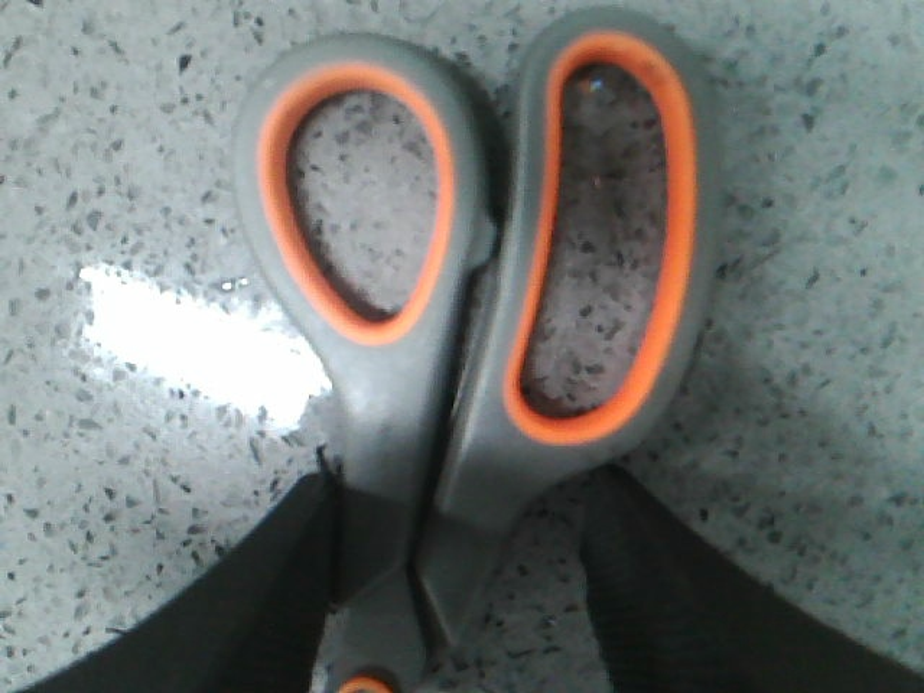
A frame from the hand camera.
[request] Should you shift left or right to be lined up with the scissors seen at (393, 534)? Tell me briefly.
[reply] Left, as far as I can tell.
